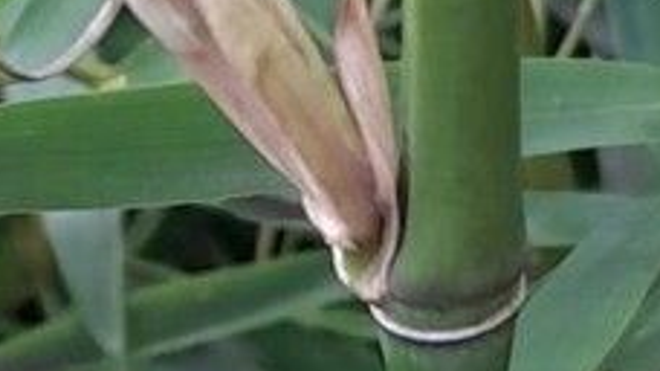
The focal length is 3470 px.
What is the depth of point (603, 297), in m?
0.344
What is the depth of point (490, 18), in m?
0.253
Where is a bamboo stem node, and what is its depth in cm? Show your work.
Pixel: (455, 331)
Edges: (380, 328), (525, 302)
Apparent size = √((525 − 380)² + (328 − 302)²) = 147 px
Real size ≈ 1.2 cm
Distance = focal length × real size / apparent size = 3470 × 1.2 / 147 = 28.3 cm
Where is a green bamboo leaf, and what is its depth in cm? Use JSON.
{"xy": [134, 146], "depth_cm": 31.8}
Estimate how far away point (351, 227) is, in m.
0.267
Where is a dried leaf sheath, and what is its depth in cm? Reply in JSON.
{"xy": [264, 62], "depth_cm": 26.0}
